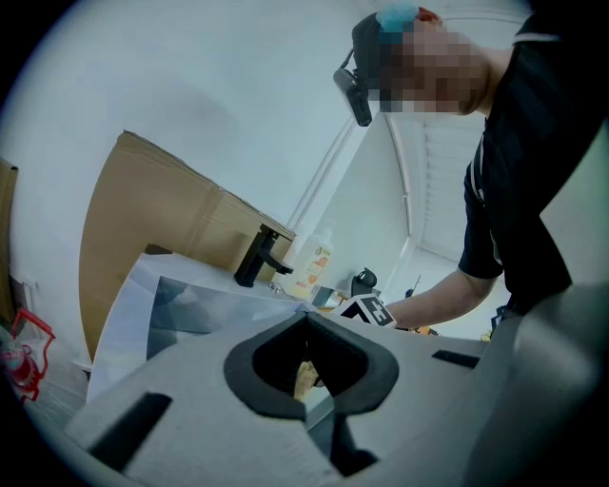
true distance the black faucet at (254, 257) to the soap bottle at (313, 265) ... 206 millimeters.
the black faucet at (254, 257) distance to camera ... 351 millimeters.
depth at the soap bottle at (313, 265) ... 477 millimeters.
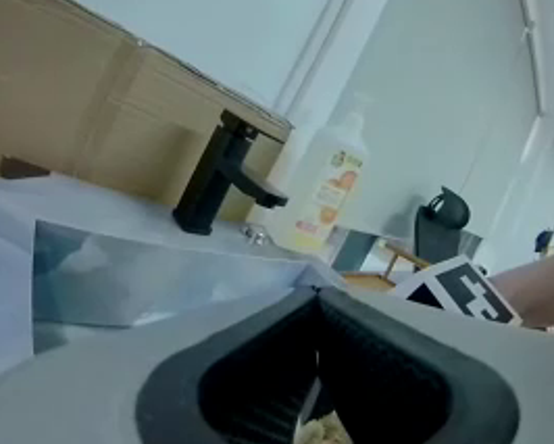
true distance the black tap at (213, 178) to the surface at (55, 36) ... 269 millimeters.
the black tap at (213, 178) distance to camera ... 409 millimeters.
depth at the bottle at (332, 178) ... 514 millimeters.
